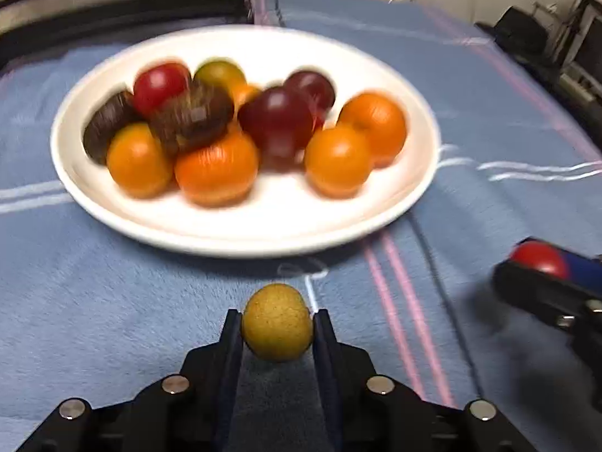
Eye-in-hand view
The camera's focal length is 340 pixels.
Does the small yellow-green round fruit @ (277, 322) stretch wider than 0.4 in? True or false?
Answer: true
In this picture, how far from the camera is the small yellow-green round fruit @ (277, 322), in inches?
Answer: I'd say 4.2 in.
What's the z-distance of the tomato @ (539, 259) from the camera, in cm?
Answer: I'd estimate 11.0 cm.
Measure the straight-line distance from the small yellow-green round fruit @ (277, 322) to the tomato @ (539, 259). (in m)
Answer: Best guess: 0.110 m.
